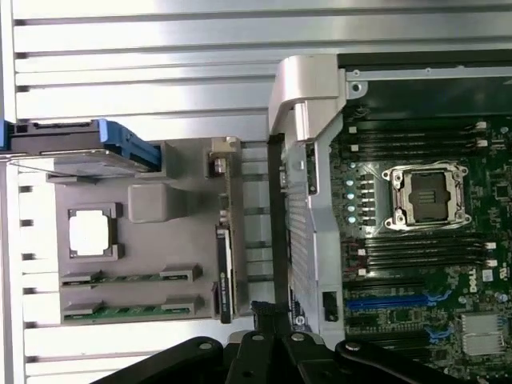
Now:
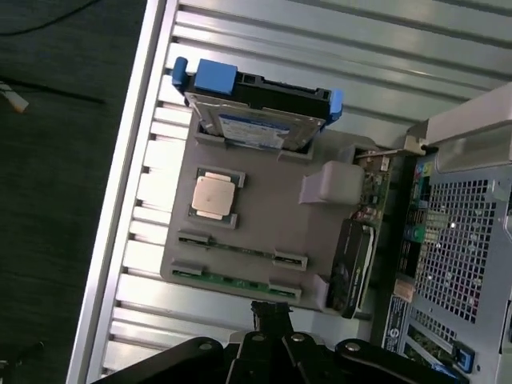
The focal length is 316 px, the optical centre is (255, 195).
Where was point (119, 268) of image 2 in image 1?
[22, 325]
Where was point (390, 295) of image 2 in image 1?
[286, 285]
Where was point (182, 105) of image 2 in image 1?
hidden
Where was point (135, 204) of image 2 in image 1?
[22, 259]
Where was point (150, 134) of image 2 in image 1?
[20, 187]
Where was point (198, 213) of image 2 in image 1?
[78, 253]
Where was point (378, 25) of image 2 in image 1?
[216, 24]
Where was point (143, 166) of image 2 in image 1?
[21, 220]
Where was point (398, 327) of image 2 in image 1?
[302, 314]
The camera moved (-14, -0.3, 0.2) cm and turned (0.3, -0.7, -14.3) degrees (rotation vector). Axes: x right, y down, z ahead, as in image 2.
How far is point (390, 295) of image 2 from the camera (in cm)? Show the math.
Same point in image 1: (286, 285)
Lens distortion: small
Without the rotation = (286, 285) rotated by (-0.3, 0.7, 14.3) degrees = (266, 292)
Disparity in x = 266 - 390 = -124 px
Pixels from centre = 266 - 255 = 11 px
Depth = (focal length * move right - pixels from centre * move ahead) / disparity = (316 * (-14) - 11 * 0.2) / (-124) = (-4424 - 2.2) / (-124) = -4426.2 / (-124) = 35.7 cm
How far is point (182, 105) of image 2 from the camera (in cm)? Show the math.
Same point in image 1: hidden, so can't triangulate
Estimated depth: about 37.5 cm
